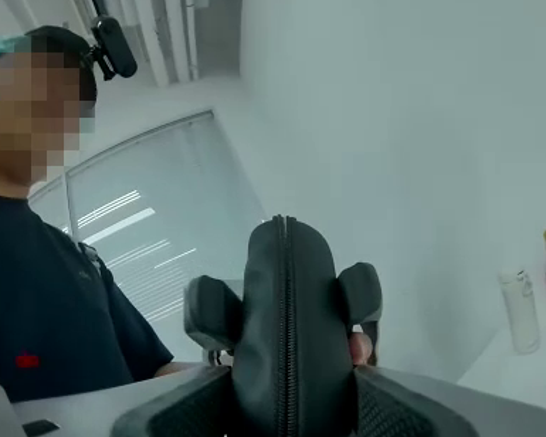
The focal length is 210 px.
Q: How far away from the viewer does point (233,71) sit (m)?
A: 1.658 metres
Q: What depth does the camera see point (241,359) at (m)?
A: 0.088 metres
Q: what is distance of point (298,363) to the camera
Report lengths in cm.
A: 7.7 centimetres
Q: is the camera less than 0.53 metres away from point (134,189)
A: no
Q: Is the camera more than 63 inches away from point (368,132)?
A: no
